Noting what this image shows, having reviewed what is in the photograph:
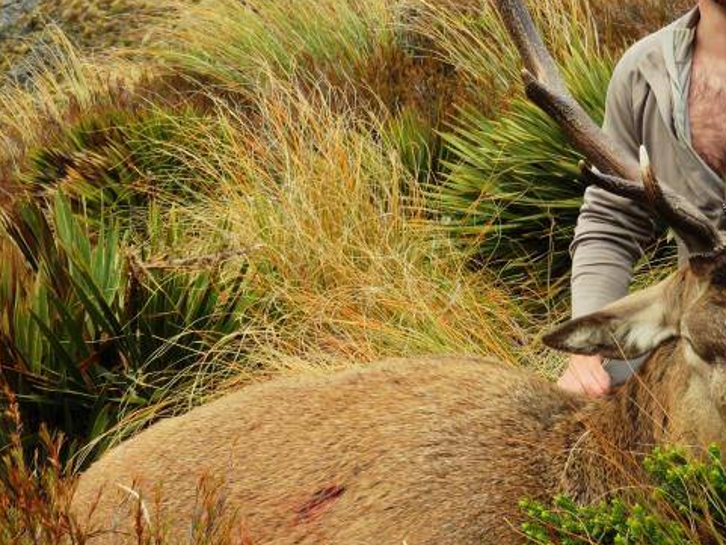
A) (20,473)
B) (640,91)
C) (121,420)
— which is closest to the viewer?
(20,473)

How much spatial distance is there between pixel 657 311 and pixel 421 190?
3803 mm

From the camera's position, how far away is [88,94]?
10.4m

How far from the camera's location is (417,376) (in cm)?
420

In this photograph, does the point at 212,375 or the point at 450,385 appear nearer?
the point at 450,385

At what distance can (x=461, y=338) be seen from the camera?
5710 mm

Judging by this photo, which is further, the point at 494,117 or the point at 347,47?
the point at 347,47

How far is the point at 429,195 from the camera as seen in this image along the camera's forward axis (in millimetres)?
6915

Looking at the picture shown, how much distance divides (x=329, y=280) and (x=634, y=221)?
2.37 metres

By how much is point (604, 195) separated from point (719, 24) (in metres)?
0.76

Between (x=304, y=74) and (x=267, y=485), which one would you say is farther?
(x=304, y=74)

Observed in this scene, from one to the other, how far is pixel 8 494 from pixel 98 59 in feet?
40.6

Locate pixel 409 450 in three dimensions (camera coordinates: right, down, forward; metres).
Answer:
(0.15, 0.56, 3.76)

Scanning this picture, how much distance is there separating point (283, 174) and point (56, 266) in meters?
2.55

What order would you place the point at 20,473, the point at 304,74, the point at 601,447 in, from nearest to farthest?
1. the point at 20,473
2. the point at 601,447
3. the point at 304,74

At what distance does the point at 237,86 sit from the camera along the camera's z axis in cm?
910

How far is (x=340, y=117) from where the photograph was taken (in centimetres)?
773

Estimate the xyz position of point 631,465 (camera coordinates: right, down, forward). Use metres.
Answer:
(0.79, 0.57, 3.45)

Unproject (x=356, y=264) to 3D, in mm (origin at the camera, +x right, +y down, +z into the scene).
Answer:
(-30, -45, 6563)

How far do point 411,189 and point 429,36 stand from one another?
2.20m

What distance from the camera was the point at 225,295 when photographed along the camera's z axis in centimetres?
611

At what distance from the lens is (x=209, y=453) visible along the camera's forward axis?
410cm

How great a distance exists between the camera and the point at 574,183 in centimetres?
621
